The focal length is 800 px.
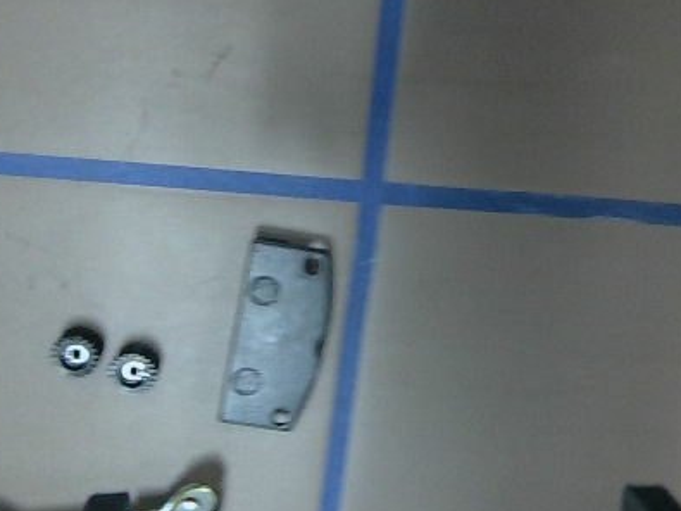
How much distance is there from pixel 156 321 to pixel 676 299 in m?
0.237

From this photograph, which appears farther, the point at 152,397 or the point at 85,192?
the point at 152,397

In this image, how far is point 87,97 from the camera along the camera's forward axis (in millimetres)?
331

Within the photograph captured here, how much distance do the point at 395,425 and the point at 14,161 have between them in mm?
211

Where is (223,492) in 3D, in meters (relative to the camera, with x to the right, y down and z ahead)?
(-0.057, 0.115, 0.394)

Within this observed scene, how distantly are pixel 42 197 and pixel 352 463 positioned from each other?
0.625ft

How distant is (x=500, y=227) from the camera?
0.356m

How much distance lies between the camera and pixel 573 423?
1.273 ft

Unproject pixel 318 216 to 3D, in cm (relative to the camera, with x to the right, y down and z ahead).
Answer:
(-1.0, -1.7, 35.1)

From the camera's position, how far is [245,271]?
357 mm

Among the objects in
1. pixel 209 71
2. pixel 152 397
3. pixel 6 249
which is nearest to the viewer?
pixel 209 71

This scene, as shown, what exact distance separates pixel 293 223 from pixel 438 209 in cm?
6.4

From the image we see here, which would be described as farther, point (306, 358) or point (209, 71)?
point (306, 358)

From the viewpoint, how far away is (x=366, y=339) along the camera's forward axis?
0.370 metres

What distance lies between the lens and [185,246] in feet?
1.159

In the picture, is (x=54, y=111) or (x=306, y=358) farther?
(x=306, y=358)

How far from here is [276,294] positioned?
0.353m

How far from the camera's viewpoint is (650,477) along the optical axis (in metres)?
0.399

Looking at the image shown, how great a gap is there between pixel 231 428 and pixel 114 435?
0.184 ft

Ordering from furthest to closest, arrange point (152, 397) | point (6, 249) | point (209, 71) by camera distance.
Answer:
point (152, 397) > point (6, 249) > point (209, 71)

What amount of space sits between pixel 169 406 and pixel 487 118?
196 mm

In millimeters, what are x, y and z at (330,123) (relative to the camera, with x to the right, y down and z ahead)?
(-4, -56, 338)

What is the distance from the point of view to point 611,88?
0.338m
